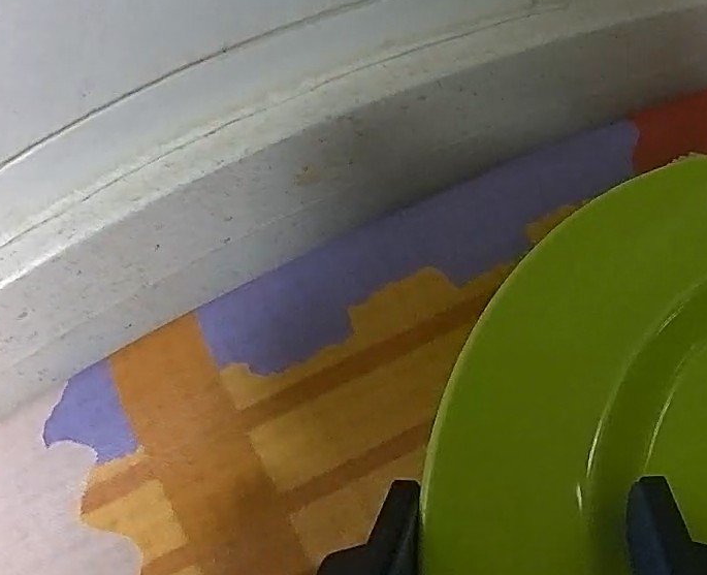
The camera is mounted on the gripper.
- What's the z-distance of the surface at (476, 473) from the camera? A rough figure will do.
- 0.11 m
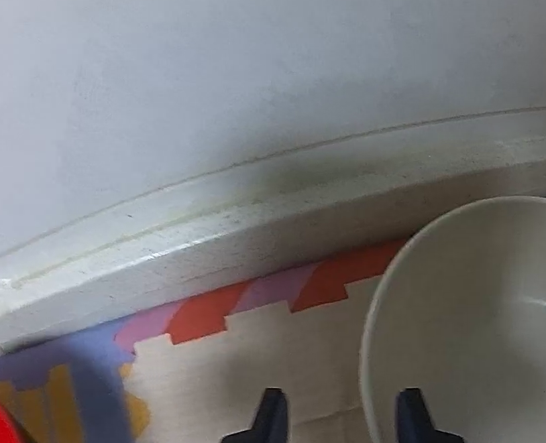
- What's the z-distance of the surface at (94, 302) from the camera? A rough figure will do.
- 0.16 m
